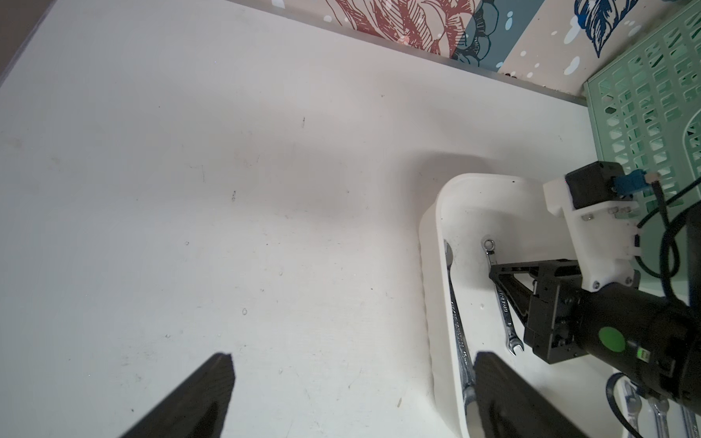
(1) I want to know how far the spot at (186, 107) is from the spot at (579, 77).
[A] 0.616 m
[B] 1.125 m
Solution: A
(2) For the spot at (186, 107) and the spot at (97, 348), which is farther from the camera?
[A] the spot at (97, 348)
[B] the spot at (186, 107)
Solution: B
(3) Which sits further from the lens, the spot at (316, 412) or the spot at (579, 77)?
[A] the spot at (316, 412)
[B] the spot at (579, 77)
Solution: B
